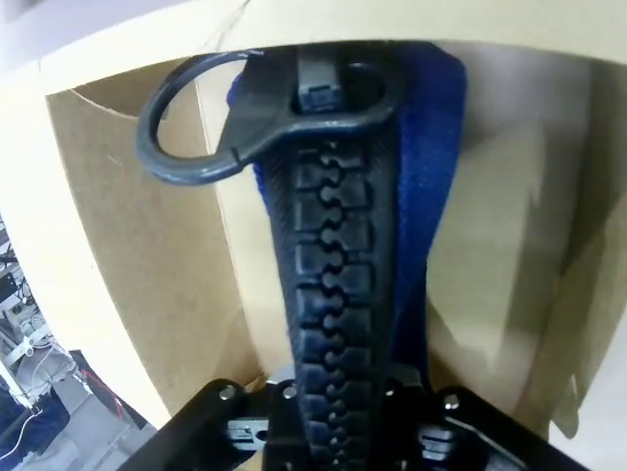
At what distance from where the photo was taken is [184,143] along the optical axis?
202 mm

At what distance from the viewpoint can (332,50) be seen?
0.072 meters

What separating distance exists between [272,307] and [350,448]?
0.173m

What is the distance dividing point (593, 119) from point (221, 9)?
132mm

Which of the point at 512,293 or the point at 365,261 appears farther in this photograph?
the point at 512,293

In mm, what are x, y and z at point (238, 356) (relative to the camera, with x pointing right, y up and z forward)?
(-50, -80, 262)

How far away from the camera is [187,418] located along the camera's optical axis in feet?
0.317

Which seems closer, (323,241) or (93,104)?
(323,241)

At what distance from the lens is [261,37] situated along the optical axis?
0.259ft

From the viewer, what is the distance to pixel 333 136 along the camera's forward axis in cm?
6.9

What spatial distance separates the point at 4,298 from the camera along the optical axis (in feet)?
4.748

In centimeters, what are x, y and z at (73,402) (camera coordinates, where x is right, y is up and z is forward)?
(-236.9, -162.6, 334.2)

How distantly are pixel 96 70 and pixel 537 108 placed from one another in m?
0.153

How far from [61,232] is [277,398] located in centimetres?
13.8

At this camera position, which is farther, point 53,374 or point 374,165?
point 53,374

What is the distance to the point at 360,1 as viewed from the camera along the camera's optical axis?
68 mm

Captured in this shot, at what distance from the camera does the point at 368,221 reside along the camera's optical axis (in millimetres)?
72

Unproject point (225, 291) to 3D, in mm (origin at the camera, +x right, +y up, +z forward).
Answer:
(-54, -34, 246)

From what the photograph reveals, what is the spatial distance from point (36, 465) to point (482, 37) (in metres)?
4.520

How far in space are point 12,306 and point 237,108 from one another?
222.3 centimetres

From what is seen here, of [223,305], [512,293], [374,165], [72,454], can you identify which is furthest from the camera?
[72,454]

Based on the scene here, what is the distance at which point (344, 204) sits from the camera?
7.1 centimetres

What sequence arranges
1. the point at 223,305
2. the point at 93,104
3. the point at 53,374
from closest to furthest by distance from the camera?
the point at 93,104, the point at 223,305, the point at 53,374
